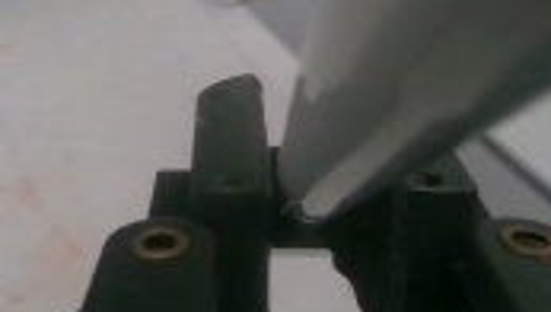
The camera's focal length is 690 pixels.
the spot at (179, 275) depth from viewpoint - 68 millimetres
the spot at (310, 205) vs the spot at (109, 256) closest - The spot at (109, 256)
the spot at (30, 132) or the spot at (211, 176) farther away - The spot at (30, 132)
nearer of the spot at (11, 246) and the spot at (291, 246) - The spot at (291, 246)
